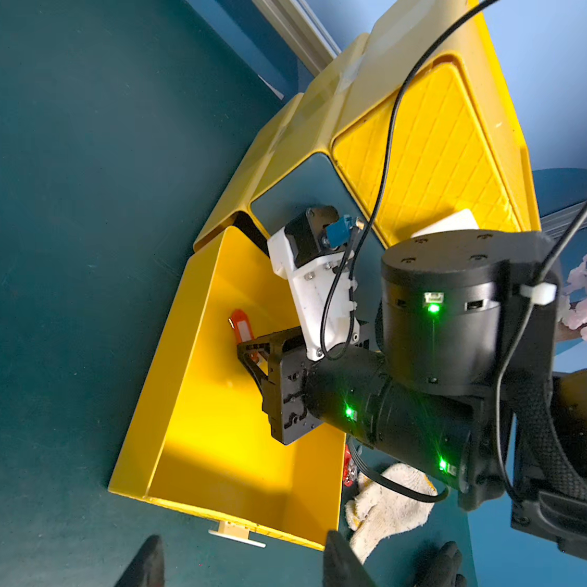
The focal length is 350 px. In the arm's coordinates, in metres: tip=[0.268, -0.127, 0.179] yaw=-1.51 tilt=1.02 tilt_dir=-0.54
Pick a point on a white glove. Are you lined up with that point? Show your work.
White glove: pixel (382, 513)
Going straight down, the gripper lands at: (61, 486)
Error right in the image ≈ 0.356 m
Error up in the image ≈ -0.046 m
Image right, in the arm's axes = (cos(yaw), sin(yaw)) = (cos(-1.51), sin(-1.51)) = (0.061, -0.998)
Image up, in the arm's axes = (-sin(yaw), cos(yaw)) = (0.998, 0.061)
Move = error right × image right + error up × image up = 0.356 × (0.061, -0.998) + (-0.046) × (0.998, 0.061) = (-0.024, -0.358) m
Target = tip + move = (0.268, -0.127) + (-0.024, -0.358) = (0.244, -0.485) m
Distance to move = √((-0.024)² + (-0.358)²) = 0.359 m
Lined up (within 0.02 m)? 0.359 ≥ 0.02, so no
